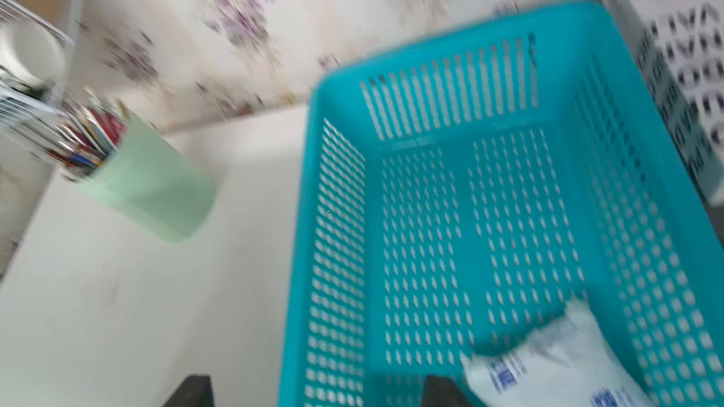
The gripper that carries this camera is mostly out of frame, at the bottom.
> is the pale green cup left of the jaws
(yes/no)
Yes
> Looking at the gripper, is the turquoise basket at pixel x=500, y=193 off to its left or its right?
Right
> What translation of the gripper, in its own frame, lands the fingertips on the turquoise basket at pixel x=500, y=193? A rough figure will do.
7 inches right, then 4 inches down, then 11 inches forward
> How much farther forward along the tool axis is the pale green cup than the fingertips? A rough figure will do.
14 inches
